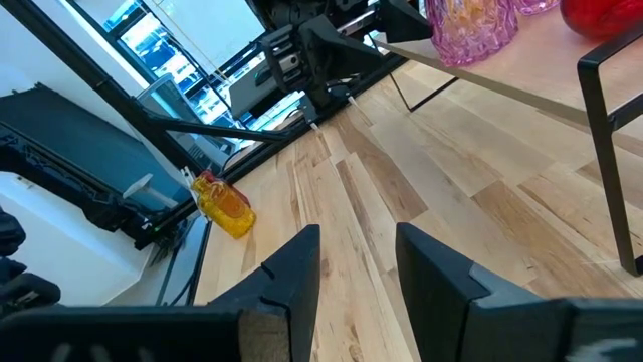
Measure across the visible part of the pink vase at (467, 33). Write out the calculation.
Actual size ~ 6.6 cm
Endpoints: (434, 33), (516, 33)
Size in the image = 516 - 434 = 82 px
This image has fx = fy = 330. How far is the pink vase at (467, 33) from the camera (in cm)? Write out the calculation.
Distance = focal length * actual size / size in the image = 330 * 6.6 / 82 = 26.6 cm
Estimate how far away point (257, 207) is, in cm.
66.3
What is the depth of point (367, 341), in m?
0.317
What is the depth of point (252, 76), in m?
1.410
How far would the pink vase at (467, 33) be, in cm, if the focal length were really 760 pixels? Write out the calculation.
Distance = focal length * actual size / size in the image = 760 * 6.6 / 82 = 61.2 cm
